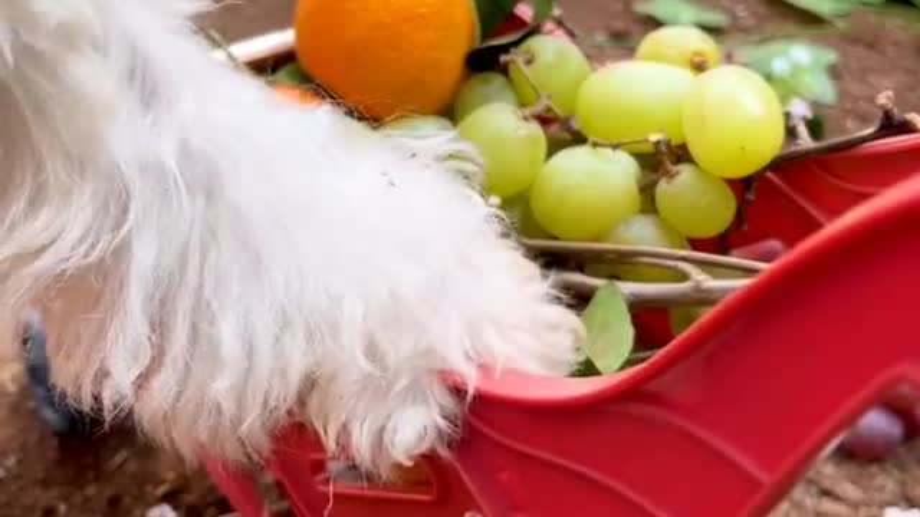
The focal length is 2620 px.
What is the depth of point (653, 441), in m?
0.48
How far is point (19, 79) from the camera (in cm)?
45.8
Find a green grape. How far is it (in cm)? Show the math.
Position in the image: (634, 102)
Edges: (575, 112), (690, 89)
Apparent span = sqrt((690 - 575)**2 + (112 - 89)**2) = 117 px
Actual span ~ 2.6 cm
Depth = focal length * actual span / apparent span = 2620 * 2.6 / 117 = 58.2 cm
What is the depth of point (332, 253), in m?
0.49
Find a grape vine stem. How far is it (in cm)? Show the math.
Position in the image: (641, 253)
Edges: (521, 241), (768, 264)
Apparent span = sqrt((768 - 521)**2 + (264 - 241)**2) = 248 px
Actual span ~ 5.3 cm
Depth = focal length * actual span / apparent span = 2620 * 5.3 / 248 = 56.0 cm
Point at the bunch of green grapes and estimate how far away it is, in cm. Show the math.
Position in the image: (618, 141)
Edges: (408, 124), (782, 141)
Apparent span = sqrt((782 - 408)**2 + (141 - 124)**2) = 374 px
Actual span ~ 8.1 cm
Depth = focal length * actual span / apparent span = 2620 * 8.1 / 374 = 56.7 cm
